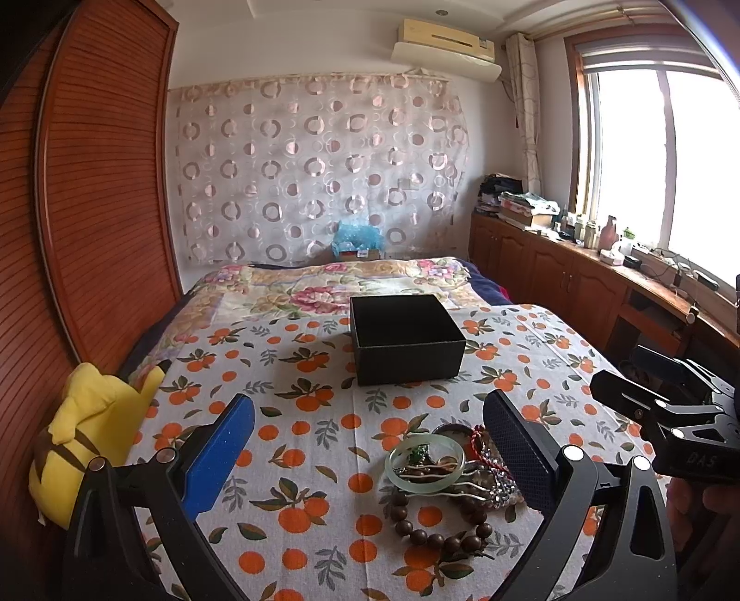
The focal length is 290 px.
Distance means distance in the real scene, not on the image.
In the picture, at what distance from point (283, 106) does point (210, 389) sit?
2.057 metres

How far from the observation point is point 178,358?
1.154 feet

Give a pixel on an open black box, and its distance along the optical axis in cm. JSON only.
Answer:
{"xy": [410, 365], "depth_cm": 32.1}

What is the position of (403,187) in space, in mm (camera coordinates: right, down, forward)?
(257, -971, 2013)

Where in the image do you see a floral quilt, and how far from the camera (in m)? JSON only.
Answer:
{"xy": [333, 282], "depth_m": 1.347}

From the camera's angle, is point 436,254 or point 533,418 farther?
point 436,254

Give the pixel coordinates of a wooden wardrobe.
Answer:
(93, 208)

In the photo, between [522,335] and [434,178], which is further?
[434,178]

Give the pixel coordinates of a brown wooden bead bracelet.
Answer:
(435, 539)

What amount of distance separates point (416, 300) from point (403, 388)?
14.5 cm

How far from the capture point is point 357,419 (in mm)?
284

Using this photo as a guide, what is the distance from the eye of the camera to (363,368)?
314mm

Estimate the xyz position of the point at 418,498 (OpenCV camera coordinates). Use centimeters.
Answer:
(4.1, 15.6, 20.2)

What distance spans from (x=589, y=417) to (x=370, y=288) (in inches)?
43.17

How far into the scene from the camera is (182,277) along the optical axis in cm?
197.1

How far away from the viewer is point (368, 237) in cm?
208.1

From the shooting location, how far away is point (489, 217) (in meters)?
1.993

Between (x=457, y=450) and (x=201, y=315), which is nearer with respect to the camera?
(x=457, y=450)

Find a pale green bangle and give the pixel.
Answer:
[419, 488]

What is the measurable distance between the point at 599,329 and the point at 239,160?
2.491 metres

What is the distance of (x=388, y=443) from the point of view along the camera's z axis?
25.7cm

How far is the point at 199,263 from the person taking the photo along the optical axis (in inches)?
77.34

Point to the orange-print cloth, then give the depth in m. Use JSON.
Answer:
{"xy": [296, 467], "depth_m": 0.227}
